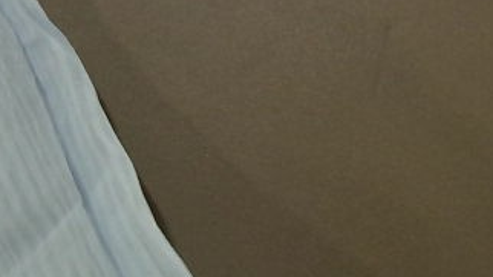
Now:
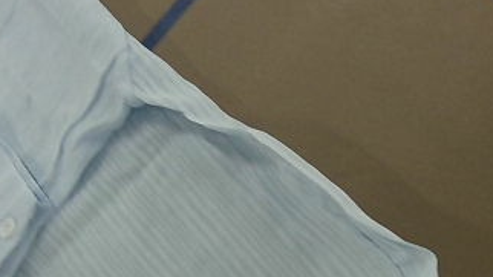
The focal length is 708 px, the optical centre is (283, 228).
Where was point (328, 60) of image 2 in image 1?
out of view
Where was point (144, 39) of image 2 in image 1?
out of view
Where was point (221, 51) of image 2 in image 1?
out of view
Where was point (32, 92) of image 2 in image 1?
out of view
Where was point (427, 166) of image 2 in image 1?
out of view
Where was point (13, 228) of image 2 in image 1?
out of view
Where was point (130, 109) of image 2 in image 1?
out of view
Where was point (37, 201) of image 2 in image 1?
out of view
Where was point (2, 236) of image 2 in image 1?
out of view
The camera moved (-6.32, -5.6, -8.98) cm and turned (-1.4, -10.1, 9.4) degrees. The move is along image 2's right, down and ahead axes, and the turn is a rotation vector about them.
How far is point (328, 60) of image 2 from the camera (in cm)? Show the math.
Same point in image 1: out of view, so can't triangulate
Depth ≈ 35.9 cm
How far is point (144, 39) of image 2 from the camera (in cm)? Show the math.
Same point in image 1: out of view, so can't triangulate
Depth ≈ 40.7 cm
